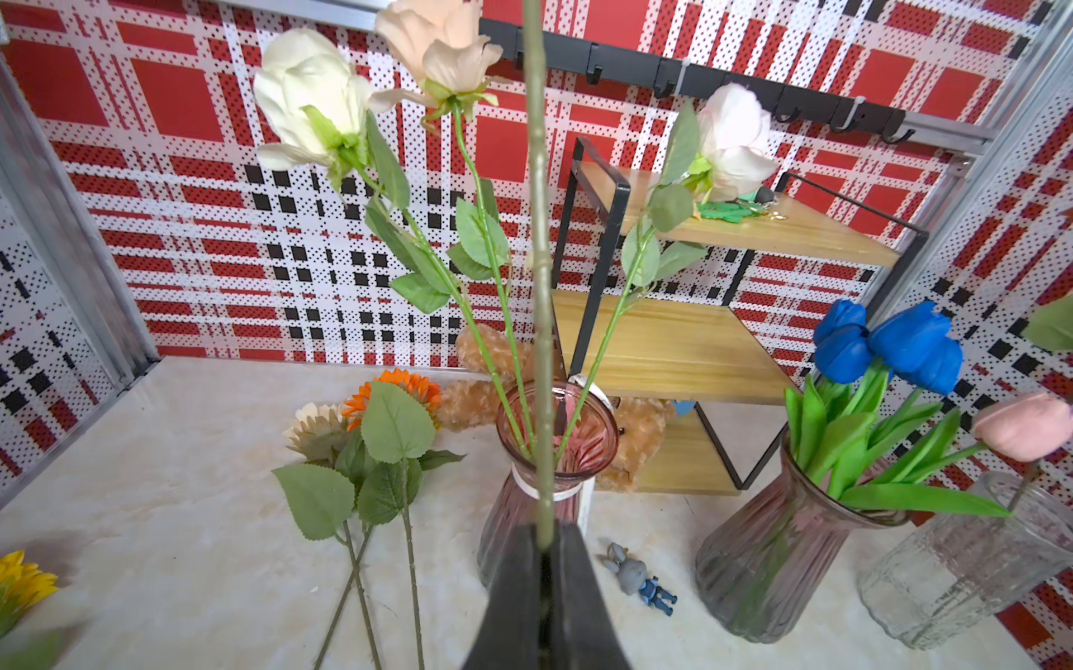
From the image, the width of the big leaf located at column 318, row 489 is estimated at 2.9 inches.
